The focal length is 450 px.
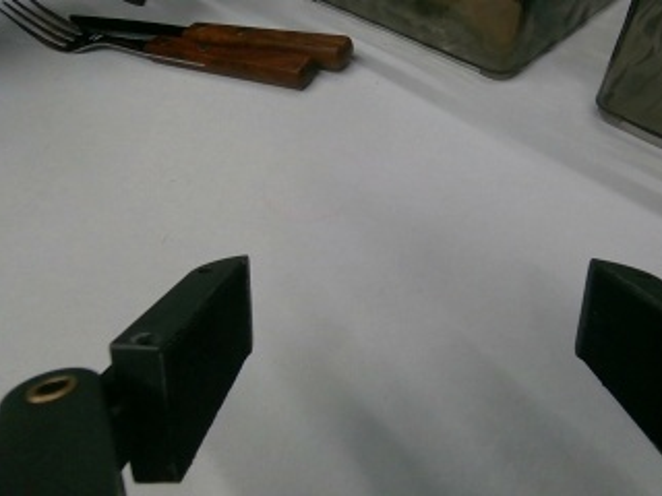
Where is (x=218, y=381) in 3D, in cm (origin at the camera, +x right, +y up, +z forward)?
(-1.9, -2.3, 7.9)

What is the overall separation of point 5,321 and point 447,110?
0.182 meters

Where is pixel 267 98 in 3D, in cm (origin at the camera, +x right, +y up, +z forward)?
(-2.9, 7.0, 21.4)

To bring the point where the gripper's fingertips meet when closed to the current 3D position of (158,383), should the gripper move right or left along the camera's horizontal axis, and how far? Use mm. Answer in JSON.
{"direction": "left", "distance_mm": 42}

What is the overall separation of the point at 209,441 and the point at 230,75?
0.573 feet

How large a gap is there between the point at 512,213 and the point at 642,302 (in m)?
0.081

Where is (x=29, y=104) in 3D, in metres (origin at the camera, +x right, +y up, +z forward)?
(-0.156, 0.075, 0.247)

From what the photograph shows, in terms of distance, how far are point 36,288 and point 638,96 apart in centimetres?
22.6

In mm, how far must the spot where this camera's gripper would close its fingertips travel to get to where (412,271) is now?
33

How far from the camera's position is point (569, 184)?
0.154 meters

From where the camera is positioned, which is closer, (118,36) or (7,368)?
(7,368)

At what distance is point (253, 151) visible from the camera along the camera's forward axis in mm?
192

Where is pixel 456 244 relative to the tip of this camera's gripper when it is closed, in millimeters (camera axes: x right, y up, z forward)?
(23, 8, 35)

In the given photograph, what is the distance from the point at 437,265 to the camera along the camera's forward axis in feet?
0.468

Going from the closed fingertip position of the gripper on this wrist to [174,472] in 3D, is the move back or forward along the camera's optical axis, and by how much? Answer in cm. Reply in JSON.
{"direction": "back", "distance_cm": 4.5}

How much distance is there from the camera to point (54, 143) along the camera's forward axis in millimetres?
221

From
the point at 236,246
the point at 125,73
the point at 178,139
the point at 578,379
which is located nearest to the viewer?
the point at 578,379

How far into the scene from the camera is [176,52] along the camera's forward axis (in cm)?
23.7

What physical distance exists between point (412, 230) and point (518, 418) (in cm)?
6.8

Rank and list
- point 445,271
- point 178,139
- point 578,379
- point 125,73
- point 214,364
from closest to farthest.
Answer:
point 214,364, point 578,379, point 445,271, point 178,139, point 125,73

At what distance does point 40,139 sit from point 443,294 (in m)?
0.204

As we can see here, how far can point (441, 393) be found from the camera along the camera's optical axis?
118mm

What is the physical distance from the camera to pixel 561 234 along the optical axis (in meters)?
0.142

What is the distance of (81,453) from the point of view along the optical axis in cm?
4.9

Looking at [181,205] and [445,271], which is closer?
[445,271]

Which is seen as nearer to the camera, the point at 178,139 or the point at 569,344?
the point at 569,344

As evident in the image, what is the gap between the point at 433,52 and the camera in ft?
0.704
